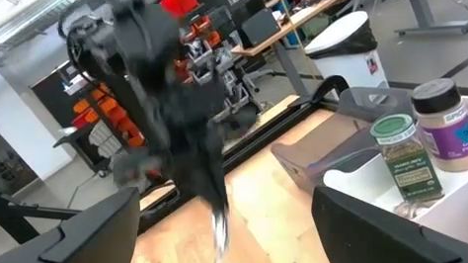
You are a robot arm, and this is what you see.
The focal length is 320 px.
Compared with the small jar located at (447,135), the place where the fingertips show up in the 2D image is lower.
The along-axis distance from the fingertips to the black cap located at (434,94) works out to 26.5 cm.
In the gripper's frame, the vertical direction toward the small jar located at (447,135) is down.
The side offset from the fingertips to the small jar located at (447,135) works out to 29.0 cm to the right.
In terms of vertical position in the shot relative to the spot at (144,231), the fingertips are further up.
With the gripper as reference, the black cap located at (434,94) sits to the right.
